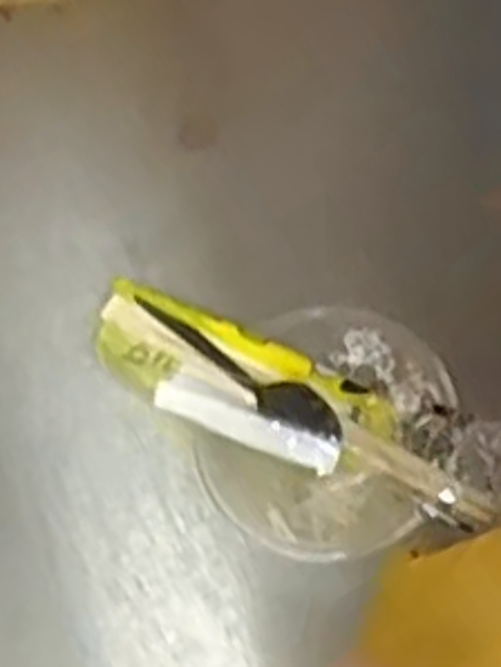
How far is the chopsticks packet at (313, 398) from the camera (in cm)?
55.0
